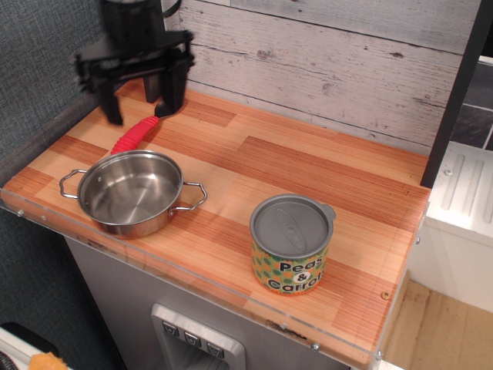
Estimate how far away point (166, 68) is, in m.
0.406
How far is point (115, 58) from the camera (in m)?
0.369
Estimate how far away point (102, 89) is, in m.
0.375
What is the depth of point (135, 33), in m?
0.363
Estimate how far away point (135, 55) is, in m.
0.373
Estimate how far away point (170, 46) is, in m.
0.390
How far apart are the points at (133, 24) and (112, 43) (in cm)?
3.5
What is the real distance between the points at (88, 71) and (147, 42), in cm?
5.3
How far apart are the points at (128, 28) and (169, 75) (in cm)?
6.2
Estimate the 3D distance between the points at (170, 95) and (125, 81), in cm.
4.8
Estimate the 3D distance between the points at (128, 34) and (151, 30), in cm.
1.9
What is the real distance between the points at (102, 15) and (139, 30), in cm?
4.2
